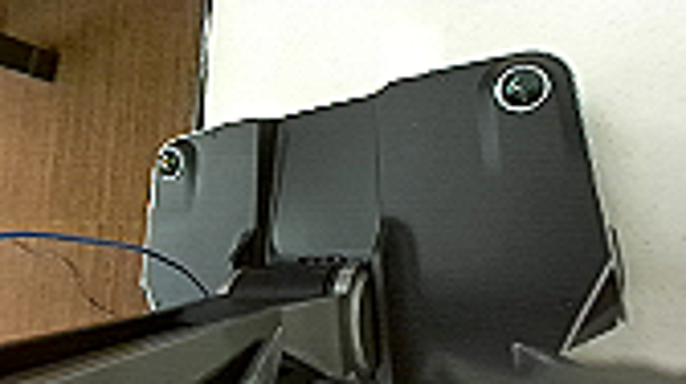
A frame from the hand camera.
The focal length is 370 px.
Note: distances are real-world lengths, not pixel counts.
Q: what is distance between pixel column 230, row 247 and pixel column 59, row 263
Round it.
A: 95 cm or so.
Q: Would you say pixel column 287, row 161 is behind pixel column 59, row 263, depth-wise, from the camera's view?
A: no
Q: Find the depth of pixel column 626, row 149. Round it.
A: Maybe 57 cm.
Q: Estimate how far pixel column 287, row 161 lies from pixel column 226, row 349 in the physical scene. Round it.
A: It's about 38 cm.
